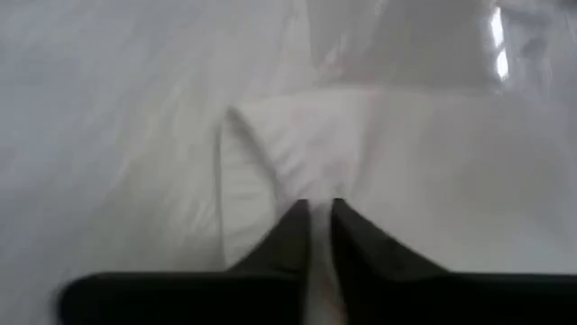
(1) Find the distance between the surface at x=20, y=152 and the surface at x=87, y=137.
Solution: The 3D distance between the surface at x=20, y=152 and the surface at x=87, y=137 comes to 20 mm.
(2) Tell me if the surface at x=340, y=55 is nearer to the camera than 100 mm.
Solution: no
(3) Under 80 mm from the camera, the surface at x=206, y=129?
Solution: no
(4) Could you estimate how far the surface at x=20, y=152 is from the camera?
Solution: The estimated depth of the surface at x=20, y=152 from the camera is 100 mm.
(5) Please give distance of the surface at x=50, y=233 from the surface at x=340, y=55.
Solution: The direct distance between the surface at x=50, y=233 and the surface at x=340, y=55 works out to 149 mm.
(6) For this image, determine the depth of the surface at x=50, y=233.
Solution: In this image, the depth of the surface at x=50, y=233 is roughly 95 mm.
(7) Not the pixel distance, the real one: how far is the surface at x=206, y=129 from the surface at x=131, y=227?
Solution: As the crow flies, the surface at x=206, y=129 to the surface at x=131, y=227 is 48 mm.
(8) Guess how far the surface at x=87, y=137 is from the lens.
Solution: The distance between the camera and the surface at x=87, y=137 comes out to 109 mm.
